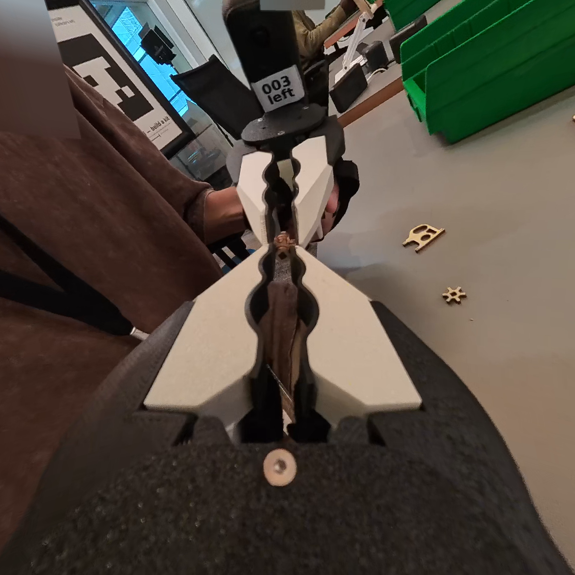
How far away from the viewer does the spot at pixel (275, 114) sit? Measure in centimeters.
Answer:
In this image, the depth of the spot at pixel (275, 114) is roughly 23.6 centimetres.
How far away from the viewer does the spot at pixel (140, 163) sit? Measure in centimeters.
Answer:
In this image, the depth of the spot at pixel (140, 163) is roughly 33.8 centimetres.
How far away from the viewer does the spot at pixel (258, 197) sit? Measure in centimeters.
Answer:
In this image, the depth of the spot at pixel (258, 197) is roughly 17.4 centimetres.
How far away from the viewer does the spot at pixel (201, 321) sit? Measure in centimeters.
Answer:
In this image, the depth of the spot at pixel (201, 321) is roughly 8.7 centimetres.
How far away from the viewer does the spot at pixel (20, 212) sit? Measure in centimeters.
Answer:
In this image, the depth of the spot at pixel (20, 212) is roughly 20.0 centimetres.
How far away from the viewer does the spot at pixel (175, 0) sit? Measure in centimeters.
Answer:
In this image, the depth of the spot at pixel (175, 0) is roughly 380.2 centimetres.
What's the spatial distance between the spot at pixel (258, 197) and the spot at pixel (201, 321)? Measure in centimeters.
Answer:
Between the spot at pixel (258, 197) and the spot at pixel (201, 321), the distance is 11.1 centimetres.
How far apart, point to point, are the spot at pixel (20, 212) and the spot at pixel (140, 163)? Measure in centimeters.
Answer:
The direct distance between the spot at pixel (20, 212) and the spot at pixel (140, 163) works out to 17.1 centimetres.
